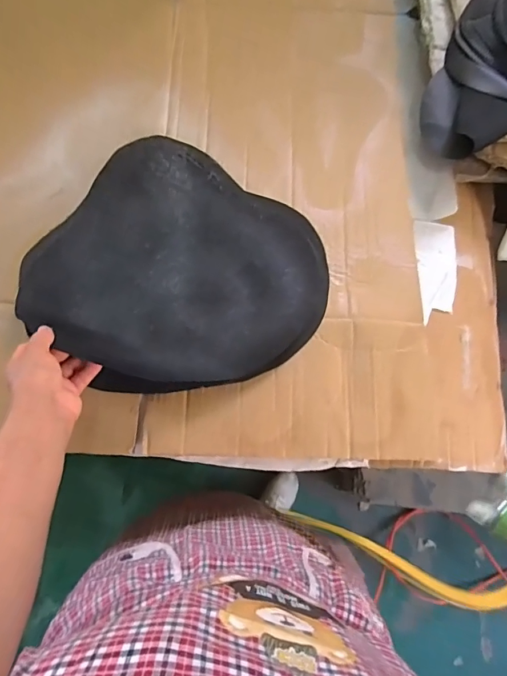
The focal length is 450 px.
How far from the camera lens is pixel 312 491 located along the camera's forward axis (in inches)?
48.17

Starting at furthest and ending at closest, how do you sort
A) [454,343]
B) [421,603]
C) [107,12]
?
1. [421,603]
2. [107,12]
3. [454,343]

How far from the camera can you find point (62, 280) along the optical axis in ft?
1.80

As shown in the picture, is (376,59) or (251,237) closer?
(251,237)

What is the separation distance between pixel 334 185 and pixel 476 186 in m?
0.24

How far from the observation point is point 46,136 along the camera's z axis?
0.63 m

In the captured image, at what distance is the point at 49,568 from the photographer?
1042 millimetres

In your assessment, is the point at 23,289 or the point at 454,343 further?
the point at 454,343

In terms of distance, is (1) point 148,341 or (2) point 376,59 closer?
(1) point 148,341

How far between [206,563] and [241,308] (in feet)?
0.98

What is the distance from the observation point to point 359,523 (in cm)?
121.2

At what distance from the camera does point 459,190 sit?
2.263 feet

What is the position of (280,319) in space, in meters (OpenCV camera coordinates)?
(0.034, -0.024, 0.578)

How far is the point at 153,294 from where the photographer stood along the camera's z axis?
56.9cm

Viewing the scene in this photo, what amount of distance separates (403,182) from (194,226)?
315 mm

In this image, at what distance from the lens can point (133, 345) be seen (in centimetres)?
54.6

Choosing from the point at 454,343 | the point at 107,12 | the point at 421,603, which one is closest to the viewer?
the point at 454,343

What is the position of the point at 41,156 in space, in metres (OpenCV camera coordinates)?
(-0.296, -0.253, 0.623)

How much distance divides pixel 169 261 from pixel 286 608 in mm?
423

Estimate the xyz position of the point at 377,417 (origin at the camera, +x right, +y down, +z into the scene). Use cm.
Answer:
(16.2, 10.4, 58.1)

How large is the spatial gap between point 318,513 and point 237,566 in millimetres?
830

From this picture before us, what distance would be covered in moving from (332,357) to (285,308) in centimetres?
9.1

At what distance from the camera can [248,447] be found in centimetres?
55.9
